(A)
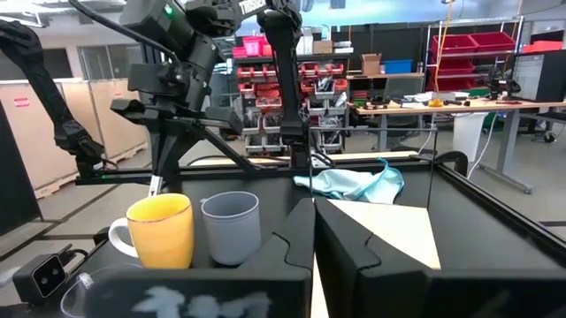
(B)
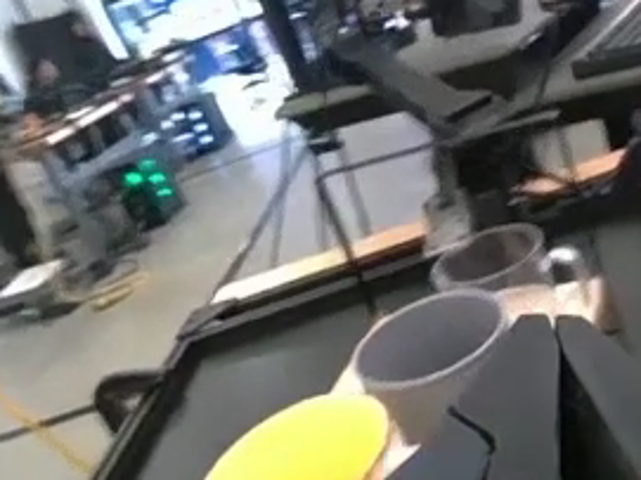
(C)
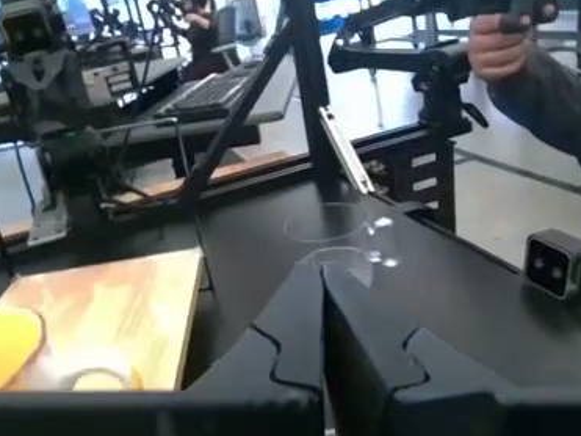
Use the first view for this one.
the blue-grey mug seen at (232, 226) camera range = 0.40 meters
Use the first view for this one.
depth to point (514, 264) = 0.39 meters
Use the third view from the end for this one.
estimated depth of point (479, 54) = 3.46 meters
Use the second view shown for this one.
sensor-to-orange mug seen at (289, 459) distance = 0.35 meters
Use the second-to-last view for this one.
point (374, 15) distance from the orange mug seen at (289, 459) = 0.37 meters
